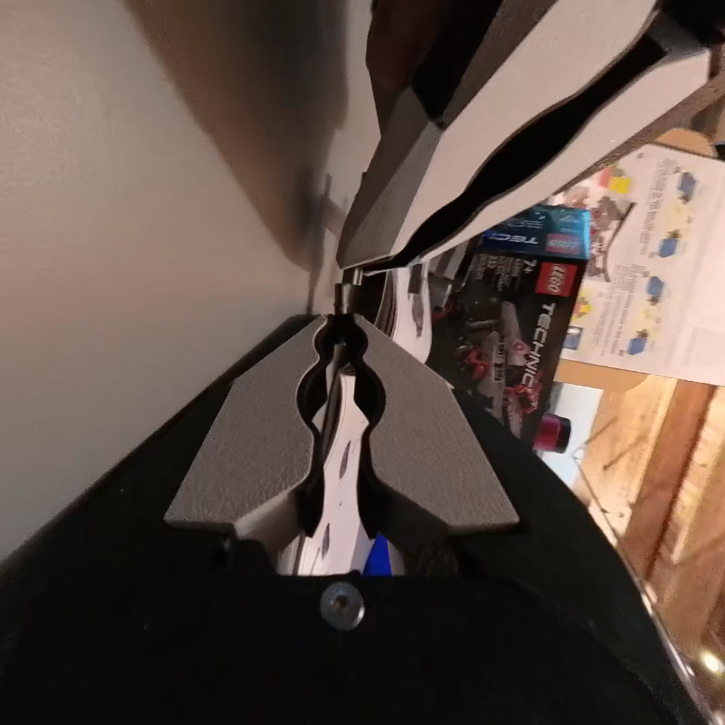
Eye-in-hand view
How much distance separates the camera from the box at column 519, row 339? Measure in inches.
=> 15.2 in
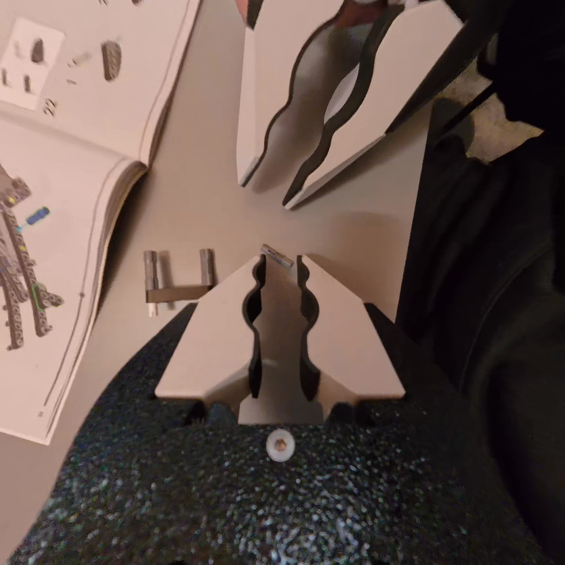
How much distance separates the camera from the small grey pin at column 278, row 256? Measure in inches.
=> 6.2 in
